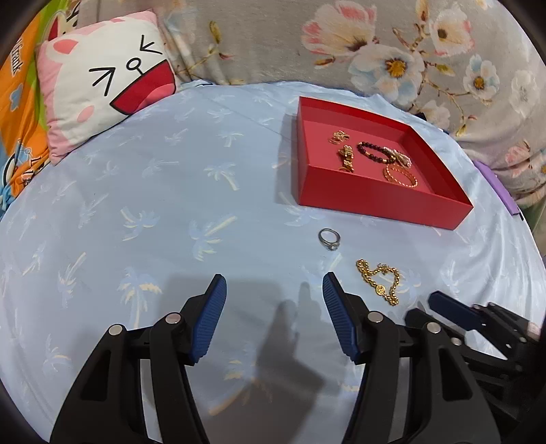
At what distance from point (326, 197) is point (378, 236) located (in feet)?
0.22

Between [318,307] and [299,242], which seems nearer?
[318,307]

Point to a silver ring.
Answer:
(330, 238)

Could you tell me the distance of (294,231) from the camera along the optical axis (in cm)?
19.0

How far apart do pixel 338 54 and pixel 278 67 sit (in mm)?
163

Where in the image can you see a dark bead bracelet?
[374, 154]

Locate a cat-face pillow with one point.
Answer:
(102,89)

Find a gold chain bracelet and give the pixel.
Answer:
[379, 282]

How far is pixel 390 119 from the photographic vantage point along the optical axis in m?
0.33

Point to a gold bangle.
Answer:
[401,176]

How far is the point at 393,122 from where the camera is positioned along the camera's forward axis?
13.30 inches

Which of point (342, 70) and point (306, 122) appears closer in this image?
point (306, 122)

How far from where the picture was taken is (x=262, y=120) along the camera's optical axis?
33.8 centimetres

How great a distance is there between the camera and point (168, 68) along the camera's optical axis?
0.36 meters

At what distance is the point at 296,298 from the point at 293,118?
33.1 cm

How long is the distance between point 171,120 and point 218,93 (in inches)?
5.43

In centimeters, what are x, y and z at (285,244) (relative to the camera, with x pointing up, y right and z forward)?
(-1.9, 1.0, 18.0)

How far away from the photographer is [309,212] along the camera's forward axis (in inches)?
8.19

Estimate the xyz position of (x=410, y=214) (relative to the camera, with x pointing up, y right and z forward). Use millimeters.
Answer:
(9, 158, 206)

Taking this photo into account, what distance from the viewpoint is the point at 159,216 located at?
184 millimetres

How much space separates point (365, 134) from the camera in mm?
364

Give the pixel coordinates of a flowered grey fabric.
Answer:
[375,44]

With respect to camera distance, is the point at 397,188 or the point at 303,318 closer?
the point at 303,318
